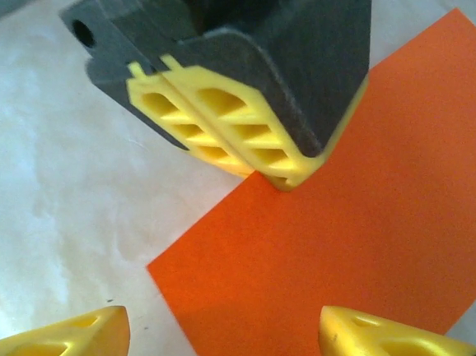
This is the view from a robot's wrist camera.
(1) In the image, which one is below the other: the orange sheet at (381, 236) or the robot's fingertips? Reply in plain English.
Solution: In the image, the robot's fingertips are below the orange sheet at (381, 236).
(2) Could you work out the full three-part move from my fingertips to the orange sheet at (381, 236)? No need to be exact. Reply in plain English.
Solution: 63 mm to the right, 3 mm up and 41 mm forward in the hand's frame.
